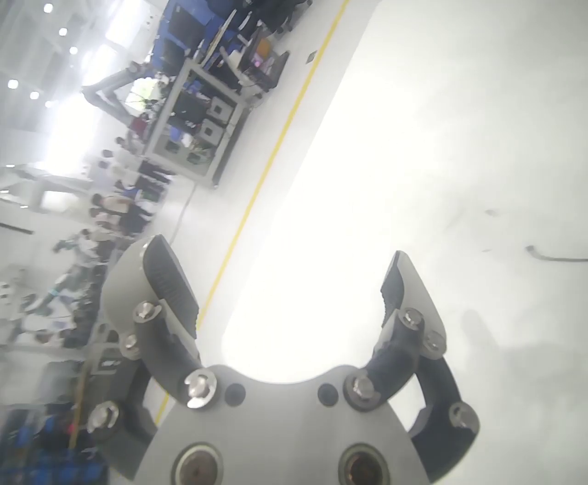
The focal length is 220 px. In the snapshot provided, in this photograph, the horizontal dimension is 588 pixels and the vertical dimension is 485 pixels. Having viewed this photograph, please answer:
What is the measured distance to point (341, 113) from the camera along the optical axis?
0.48 metres

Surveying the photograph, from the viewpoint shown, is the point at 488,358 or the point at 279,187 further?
the point at 279,187

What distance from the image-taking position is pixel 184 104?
2.58 m

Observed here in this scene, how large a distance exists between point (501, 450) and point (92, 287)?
3.90 meters

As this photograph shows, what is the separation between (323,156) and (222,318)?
1787mm

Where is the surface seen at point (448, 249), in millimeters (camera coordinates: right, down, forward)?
(197, 9, 259)

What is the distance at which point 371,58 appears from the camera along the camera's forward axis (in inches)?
18.08

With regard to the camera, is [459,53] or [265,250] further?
[265,250]

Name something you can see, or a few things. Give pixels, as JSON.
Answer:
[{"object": "black zip tie", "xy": [550, 258]}]

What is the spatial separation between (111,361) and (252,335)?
392.7 centimetres

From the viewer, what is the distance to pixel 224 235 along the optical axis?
7.664ft

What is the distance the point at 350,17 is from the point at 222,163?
205.9cm

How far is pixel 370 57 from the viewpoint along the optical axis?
18.19 inches

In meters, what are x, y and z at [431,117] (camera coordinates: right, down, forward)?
(0.223, -0.191, 0.323)

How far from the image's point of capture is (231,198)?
248.9cm

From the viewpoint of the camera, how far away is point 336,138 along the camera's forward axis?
46.7cm

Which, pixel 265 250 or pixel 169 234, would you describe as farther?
pixel 169 234

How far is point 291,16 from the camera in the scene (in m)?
2.61
